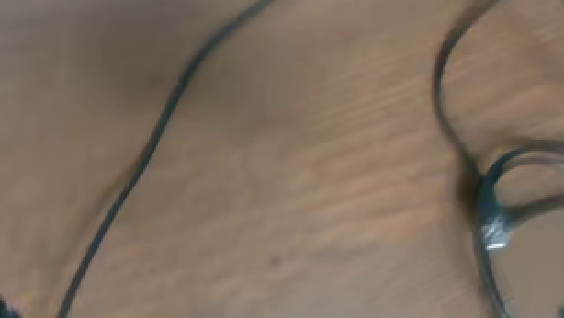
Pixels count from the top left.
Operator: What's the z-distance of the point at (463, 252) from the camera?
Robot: 37.0 cm
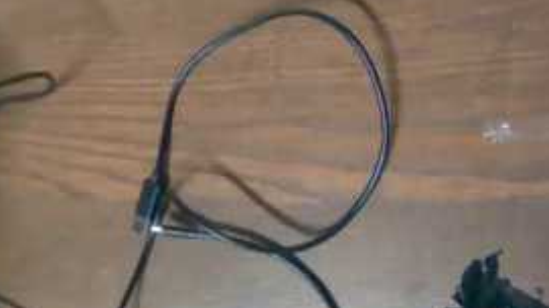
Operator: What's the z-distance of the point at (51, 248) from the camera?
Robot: 50.0 cm
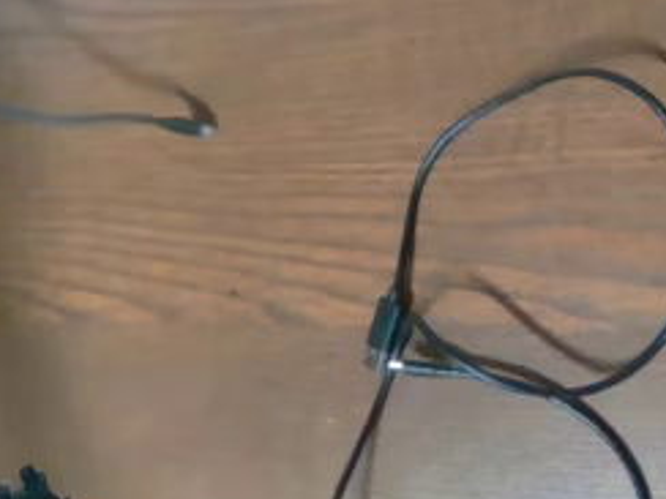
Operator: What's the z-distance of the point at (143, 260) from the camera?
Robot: 58.4 cm
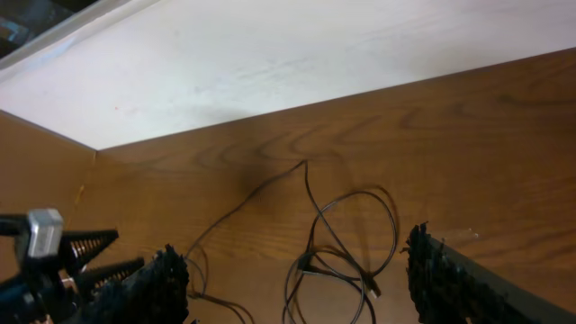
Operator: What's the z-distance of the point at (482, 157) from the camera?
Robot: 48.4 cm
